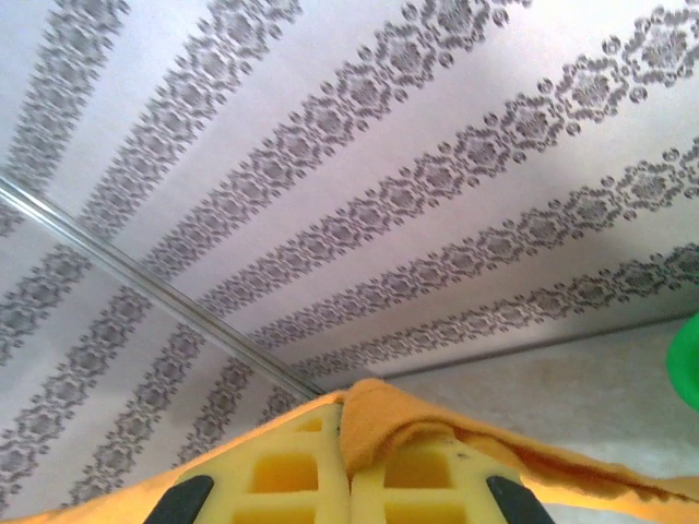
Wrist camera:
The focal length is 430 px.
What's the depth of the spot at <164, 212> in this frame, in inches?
28.3 in.
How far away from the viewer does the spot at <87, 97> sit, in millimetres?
581 mm.
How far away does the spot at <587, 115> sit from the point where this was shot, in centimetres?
41.9 cm.
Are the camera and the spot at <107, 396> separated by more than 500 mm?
Yes.
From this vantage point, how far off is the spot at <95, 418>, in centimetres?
75.1 cm.
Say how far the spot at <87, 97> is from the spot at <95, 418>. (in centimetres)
53.6 cm.
